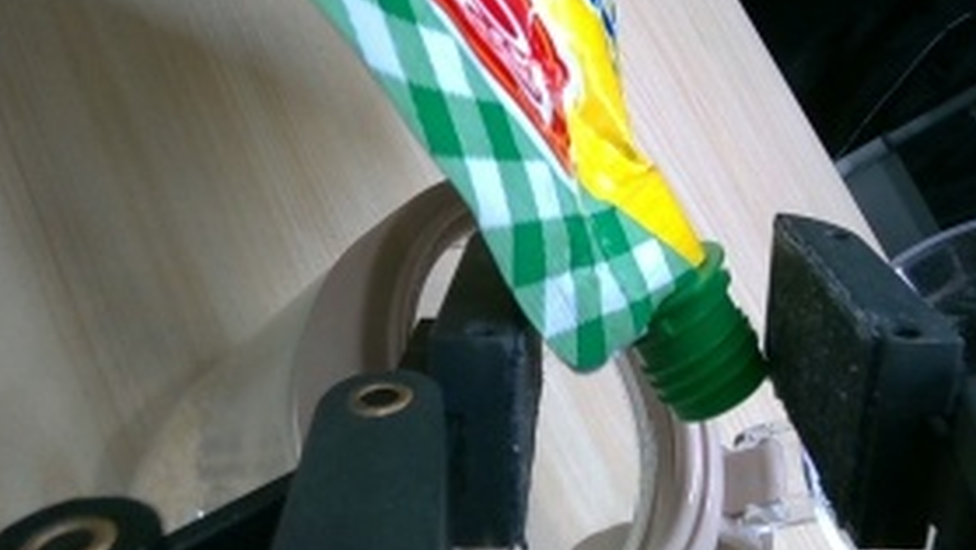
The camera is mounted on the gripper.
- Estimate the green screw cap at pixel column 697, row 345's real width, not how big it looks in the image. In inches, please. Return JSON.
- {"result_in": 0.5}
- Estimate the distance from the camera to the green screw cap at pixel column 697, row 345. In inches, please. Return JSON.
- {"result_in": 3.7}
